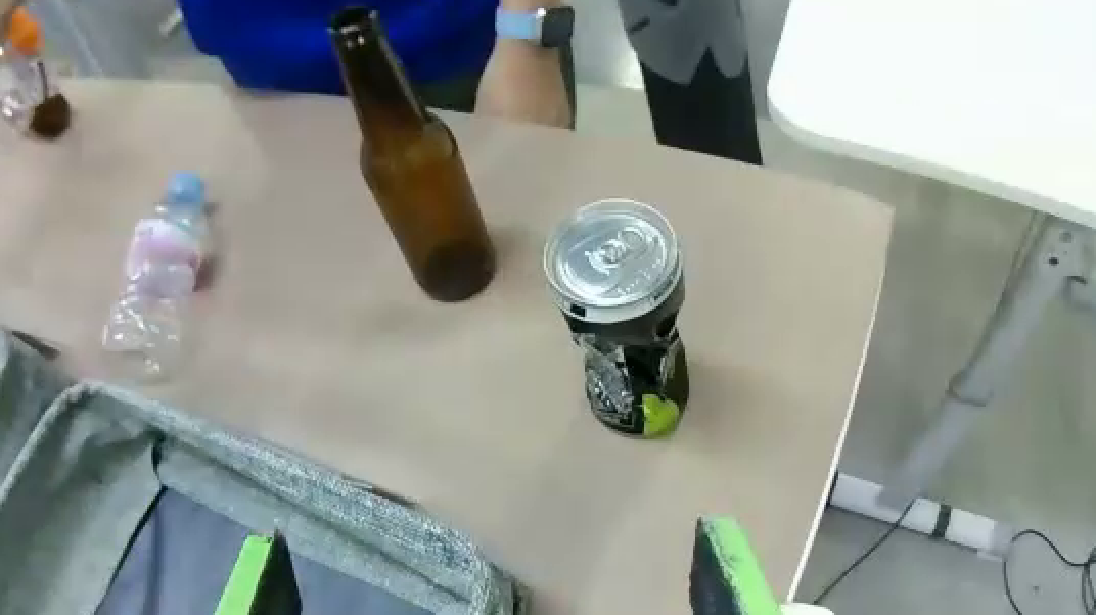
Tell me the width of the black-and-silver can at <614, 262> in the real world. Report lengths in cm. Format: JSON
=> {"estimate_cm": 4.7}
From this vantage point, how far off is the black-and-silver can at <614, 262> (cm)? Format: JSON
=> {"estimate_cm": 28.8}
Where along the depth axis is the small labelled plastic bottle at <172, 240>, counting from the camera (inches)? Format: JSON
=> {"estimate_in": 19.5}
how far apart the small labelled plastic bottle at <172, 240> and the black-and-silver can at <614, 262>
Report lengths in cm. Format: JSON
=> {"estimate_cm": 34.3}
